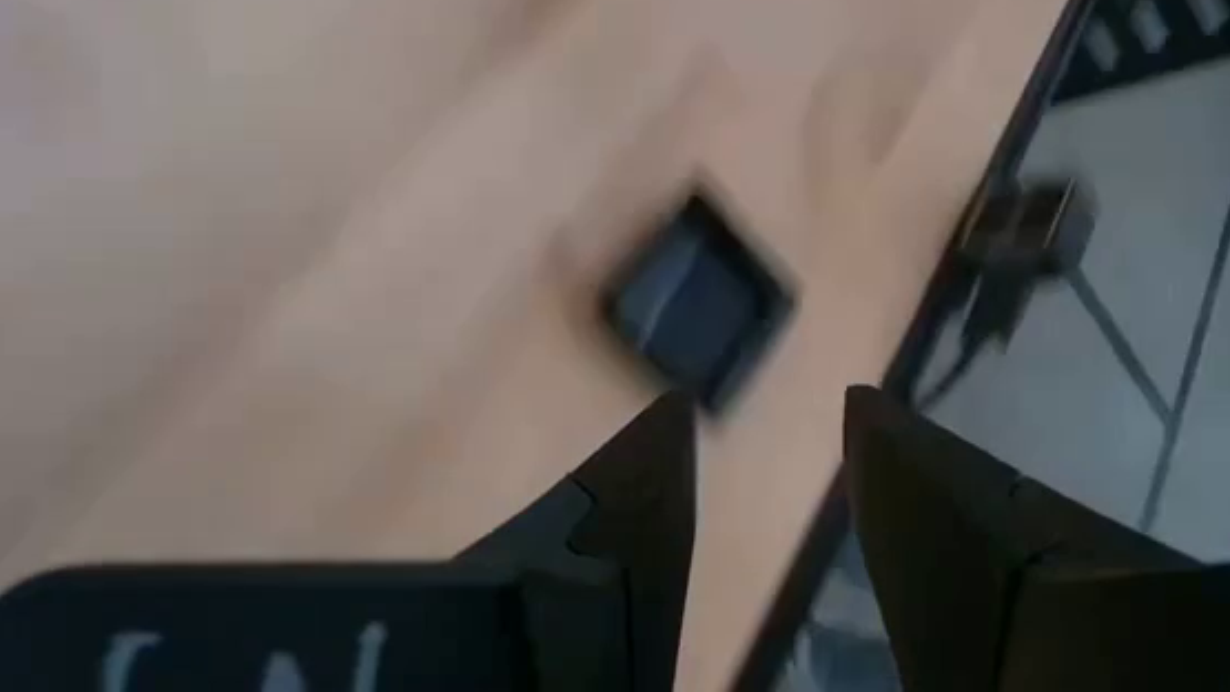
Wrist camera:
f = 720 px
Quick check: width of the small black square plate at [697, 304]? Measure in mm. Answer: About 58mm, judging by the image.
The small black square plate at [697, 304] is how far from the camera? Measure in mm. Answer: Its depth is about 254mm.
